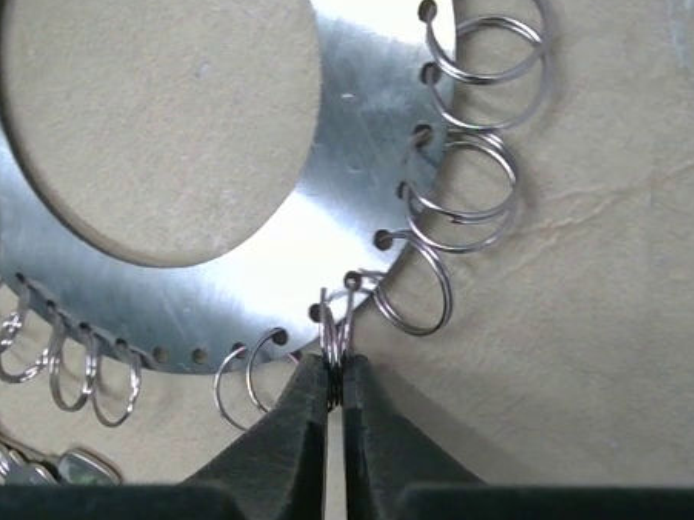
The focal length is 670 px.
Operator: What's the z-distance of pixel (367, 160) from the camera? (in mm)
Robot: 141 mm.
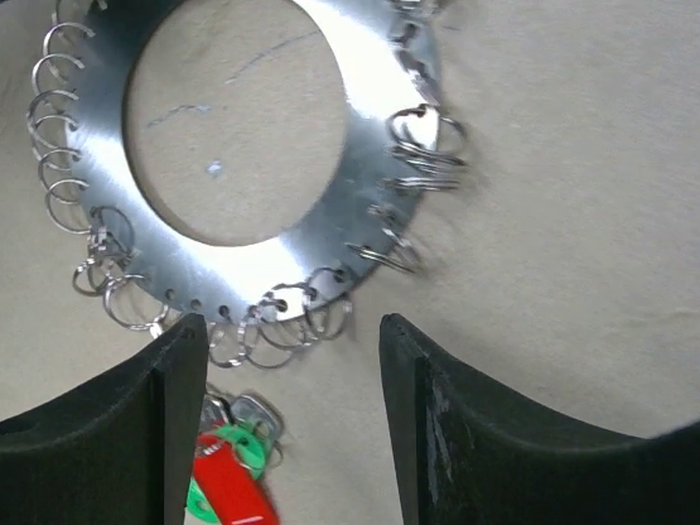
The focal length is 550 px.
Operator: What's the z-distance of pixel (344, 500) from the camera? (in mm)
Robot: 187 mm.
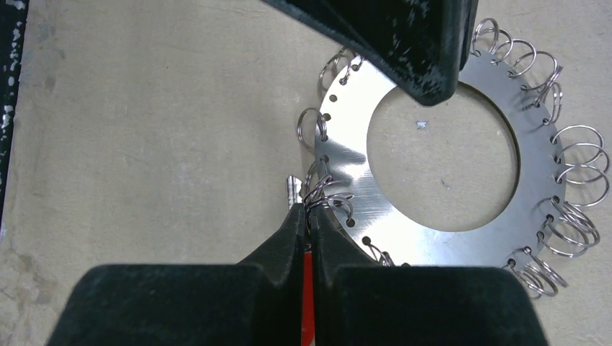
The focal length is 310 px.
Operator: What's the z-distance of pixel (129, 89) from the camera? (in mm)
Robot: 181 mm.
